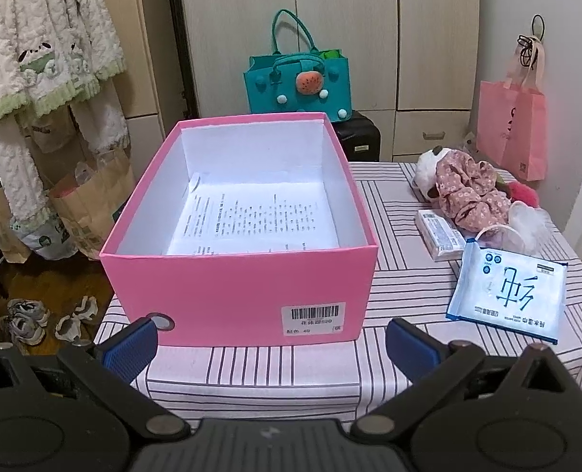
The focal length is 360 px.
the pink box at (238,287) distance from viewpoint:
249 millimeters
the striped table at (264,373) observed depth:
276 millimeters
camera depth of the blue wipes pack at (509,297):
295 millimeters
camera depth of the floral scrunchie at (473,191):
368 millimeters
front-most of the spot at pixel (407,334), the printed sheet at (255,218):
the spot at pixel (407,334)
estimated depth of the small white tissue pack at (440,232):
384 millimeters
